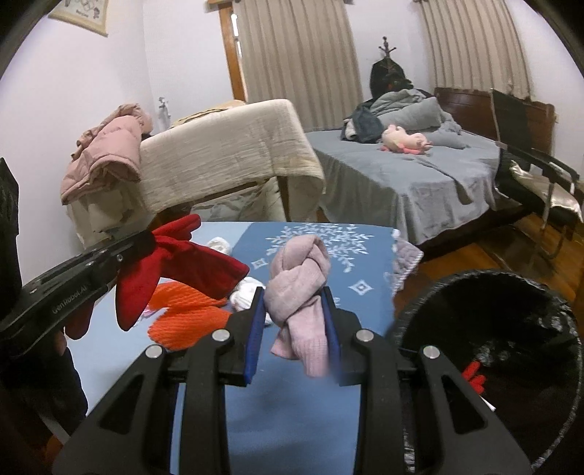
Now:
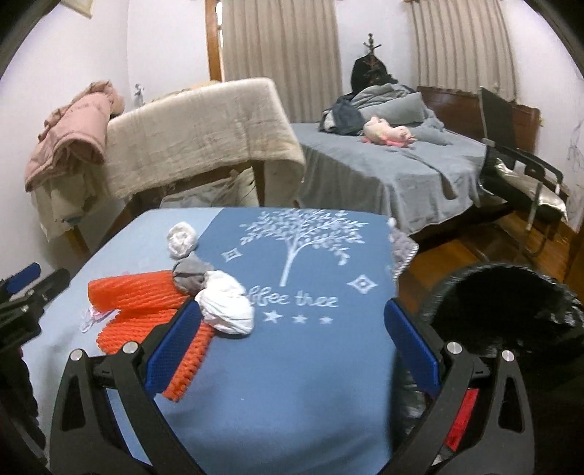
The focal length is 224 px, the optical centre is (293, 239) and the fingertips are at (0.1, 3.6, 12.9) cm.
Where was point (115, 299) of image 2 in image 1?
[167, 300]
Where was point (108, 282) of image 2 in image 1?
[163, 286]
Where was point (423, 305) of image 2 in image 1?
[408, 307]
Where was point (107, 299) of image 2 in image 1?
[161, 299]
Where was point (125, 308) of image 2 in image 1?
[174, 306]
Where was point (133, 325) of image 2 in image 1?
[180, 319]
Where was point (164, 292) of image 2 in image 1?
[206, 293]
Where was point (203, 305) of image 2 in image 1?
[238, 303]
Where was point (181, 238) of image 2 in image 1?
[217, 250]
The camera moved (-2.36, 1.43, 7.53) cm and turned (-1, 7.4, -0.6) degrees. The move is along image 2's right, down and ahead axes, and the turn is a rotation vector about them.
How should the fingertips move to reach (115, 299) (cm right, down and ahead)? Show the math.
Same point in image 1: (167, 300)
Lens distortion: too large to triangulate
Depth ≈ 18.6 cm
Right of the camera ≈ -19.9 cm
Down from the camera ≈ 6.8 cm
From the fingertips = (right, down, depth) − fingertips = (-19.9, 6.8, 18.6) − (0.1, 3.6, 12.9) = (-20.0, 3.2, 5.7) cm
Would the fingertips close on that exact spot? no
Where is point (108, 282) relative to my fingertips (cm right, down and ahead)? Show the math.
Same point in image 1: (163, 286)
Lens distortion: too large to triangulate
Depth ≈ 18.0 cm
Right of the camera ≈ -20.3 cm
Down from the camera ≈ 4.7 cm
From the fingertips = (right, down, depth) − fingertips = (-20.3, 4.7, 18.0) − (0.1, 3.6, 12.9) = (-20.4, 1.1, 5.1) cm
Would the fingertips close on that exact spot? no
